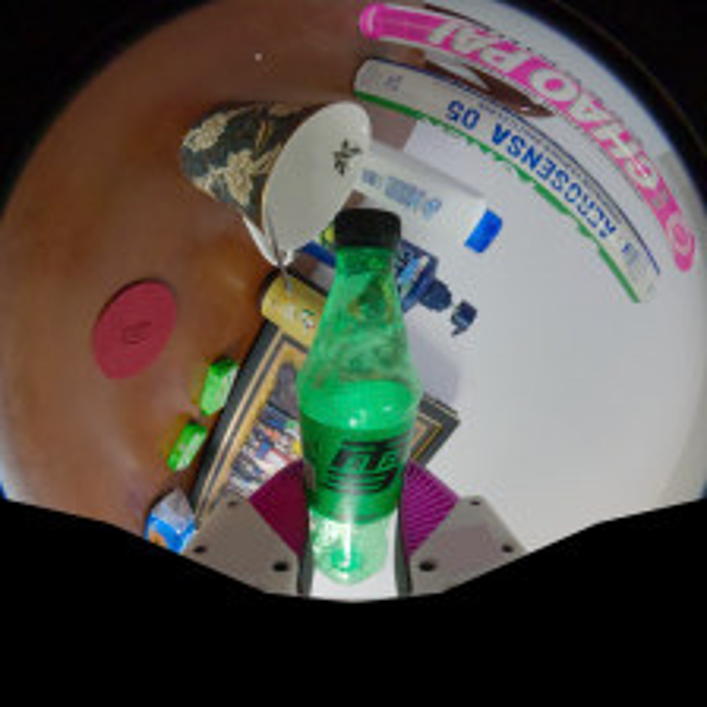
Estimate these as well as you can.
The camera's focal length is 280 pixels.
Is point x=443, y=332 or is point x=320, y=468 the farther one from the camera?
Answer:
Farther: point x=443, y=332
What's the z-distance of point x=130, y=329 from the camera? A rough figure will do.
Answer:
161 mm.
Can you measure point x=443, y=332 to point x=130, y=329? A rough figure will do.
Answer:
My estimate is 453 mm.
What's the distance from my viewpoint to point x=219, y=440? A rough figure will do.
Answer:
440 mm or so.
I'd like to know the distance between point x=487, y=358 and point x=557, y=509. A rough figure will do.
Answer:
The distance is about 509 mm.
How much is the distance from point x=219, y=440 to point x=175, y=528? A rough figure will do.
Answer:
The distance is about 199 mm.
How far does the camera sit from point x=175, y=528? A rough figure will do.
Answer:
Around 318 mm.
So how far away from us is point x=487, y=358 in this picture? A rough figure will do.
Answer:
It's roughly 464 mm from the lens.
